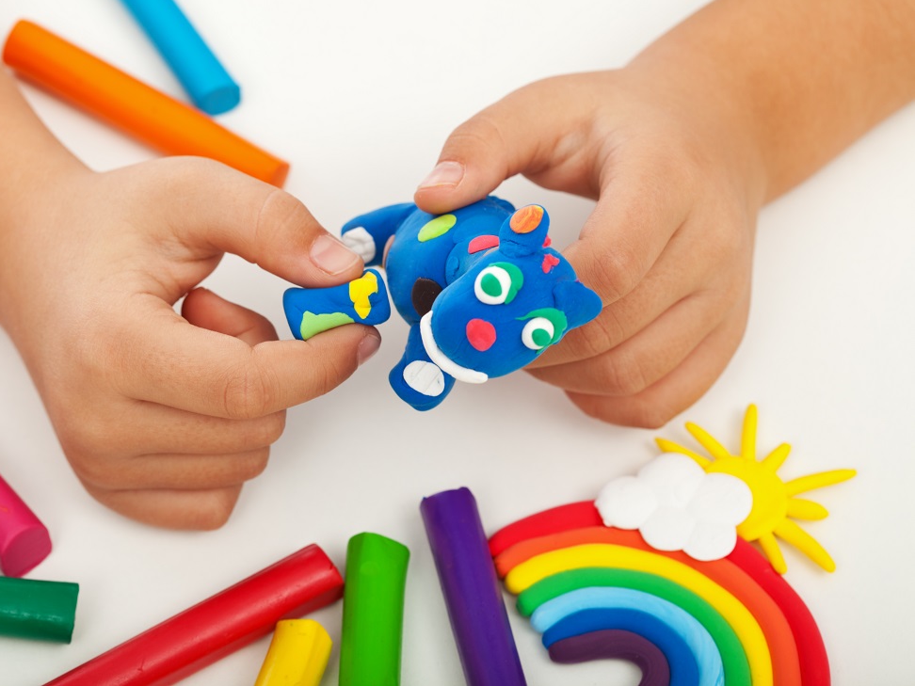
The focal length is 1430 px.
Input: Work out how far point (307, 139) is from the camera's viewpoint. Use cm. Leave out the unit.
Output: 37.9
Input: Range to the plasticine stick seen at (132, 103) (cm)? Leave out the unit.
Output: 36.7
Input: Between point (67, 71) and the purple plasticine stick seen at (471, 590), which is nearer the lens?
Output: purple plasticine stick seen at (471, 590)
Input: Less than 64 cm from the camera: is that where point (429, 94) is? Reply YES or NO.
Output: YES
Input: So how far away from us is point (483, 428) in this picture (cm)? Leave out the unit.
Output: 33.5
